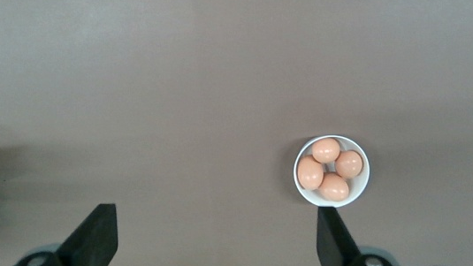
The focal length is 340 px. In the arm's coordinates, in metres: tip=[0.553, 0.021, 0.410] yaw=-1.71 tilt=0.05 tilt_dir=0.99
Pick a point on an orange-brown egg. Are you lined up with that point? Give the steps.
Orange-brown egg: at (309, 171)
Where the gripper would land: (243, 100)
Gap right in the image: about 0.103 m
Gap up in the image: about -0.106 m
Image right, in the arm's axes = (cos(yaw), sin(yaw)) = (cos(-1.71), sin(-1.71)) = (-0.139, -0.990)
Image up, in the arm's axes = (-sin(yaw), cos(yaw)) = (0.990, -0.139)
Move = gap right * image right + gap up * image up = 0.103 * (-0.139, -0.990) + (-0.106) * (0.990, -0.139) = (-0.119, -0.087) m
New position = tip + move = (0.553, 0.021) + (-0.119, -0.087) = (0.434, -0.066) m
Length of the move = sqrt((-0.119)^2 + (-0.087)^2) = 0.147 m
Lined up (within 0.02 m)? 0.147 >= 0.02, so no
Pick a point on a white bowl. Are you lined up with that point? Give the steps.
White bowl: at (357, 184)
Where the gripper would land: (243, 100)
Gap right in the image: about 0.180 m
Gap up in the image: about -0.131 m
Image right, in the arm's axes = (cos(yaw), sin(yaw)) = (cos(-1.71), sin(-1.71)) = (-0.139, -0.990)
Image up, in the arm's axes = (-sin(yaw), cos(yaw)) = (0.990, -0.139)
Move = gap right * image right + gap up * image up = 0.180 * (-0.139, -0.990) + (-0.131) * (0.990, -0.139) = (-0.155, -0.160) m
New position = tip + move = (0.553, 0.021) + (-0.155, -0.160) = (0.398, -0.139) m
Length of the move = sqrt((-0.155)^2 + (-0.160)^2) = 0.223 m
Lined up (within 0.02 m)? 0.223 >= 0.02, so no
